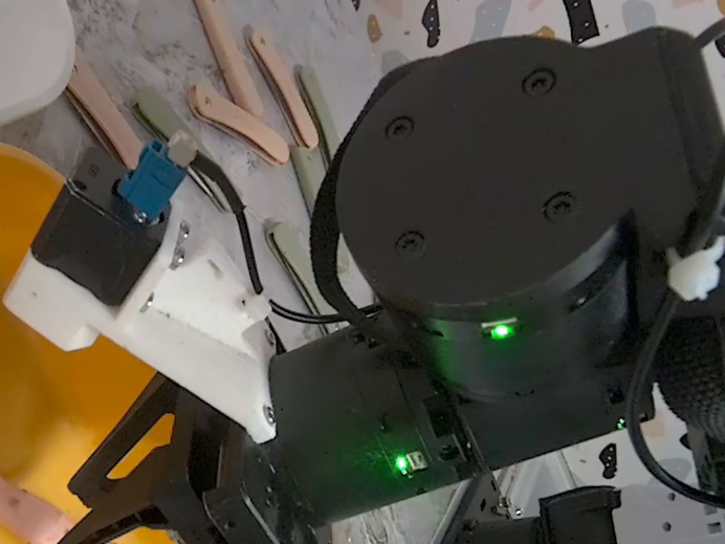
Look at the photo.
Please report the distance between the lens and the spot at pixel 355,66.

29.1 in

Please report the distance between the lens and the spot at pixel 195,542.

8.2 in

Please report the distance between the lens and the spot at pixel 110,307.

7.5 in

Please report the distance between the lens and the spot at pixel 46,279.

7.2 in

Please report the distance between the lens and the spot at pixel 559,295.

6.2 in

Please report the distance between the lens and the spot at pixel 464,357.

6.7 in

